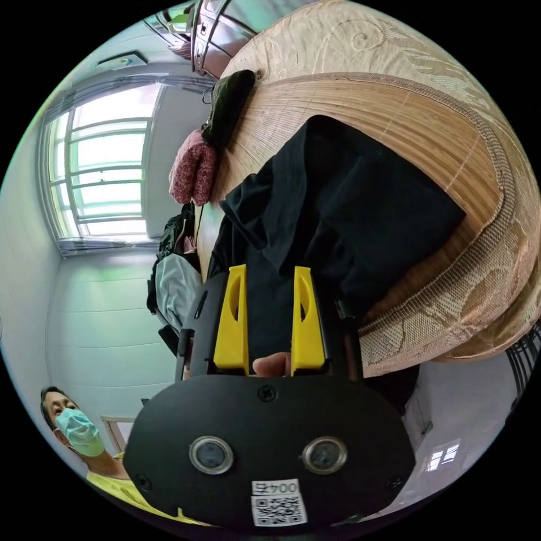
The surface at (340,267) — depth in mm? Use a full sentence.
From the viewpoint of this photo, the surface at (340,267) is 131 mm away.

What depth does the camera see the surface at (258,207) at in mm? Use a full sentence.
From the viewpoint of this photo, the surface at (258,207) is 218 mm away.

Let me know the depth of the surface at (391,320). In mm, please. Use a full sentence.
The surface at (391,320) is at a depth of 98 mm.

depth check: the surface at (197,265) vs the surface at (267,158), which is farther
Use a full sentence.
Out of the surface at (197,265) and the surface at (267,158), the one further from the camera is the surface at (197,265).

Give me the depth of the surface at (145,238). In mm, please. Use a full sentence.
The estimated depth of the surface at (145,238) from the camera is 2208 mm.

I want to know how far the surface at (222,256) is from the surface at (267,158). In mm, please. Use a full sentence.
Measured point to point, the surface at (222,256) and the surface at (267,158) are 239 mm apart.

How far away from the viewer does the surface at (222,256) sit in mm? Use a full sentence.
Seen from the camera, the surface at (222,256) lies at a depth of 373 mm.

